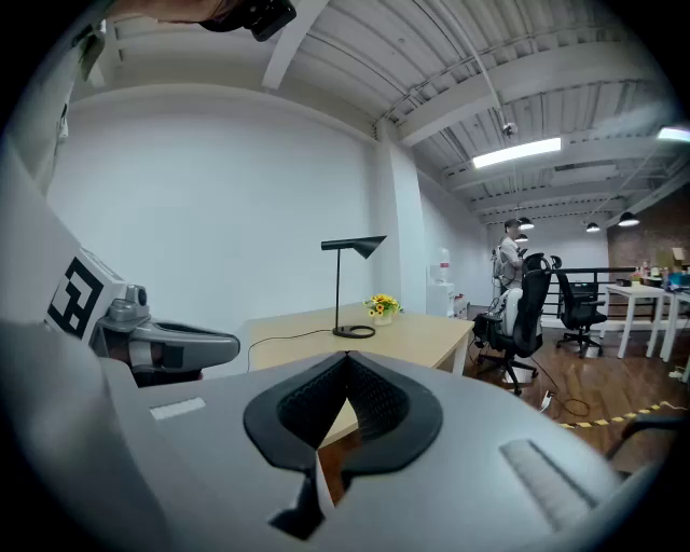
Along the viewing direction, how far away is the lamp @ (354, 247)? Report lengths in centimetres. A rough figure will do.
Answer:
Roughly 74 cm.
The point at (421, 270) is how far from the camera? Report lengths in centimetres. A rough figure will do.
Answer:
Roughly 172 cm from the viewpoint.
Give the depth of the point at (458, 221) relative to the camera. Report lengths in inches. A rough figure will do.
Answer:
The depth is 124 in.
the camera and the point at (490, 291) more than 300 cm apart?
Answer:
yes
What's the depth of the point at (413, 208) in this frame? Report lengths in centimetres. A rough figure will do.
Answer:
Maybe 168 cm.
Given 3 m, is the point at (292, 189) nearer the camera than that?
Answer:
yes
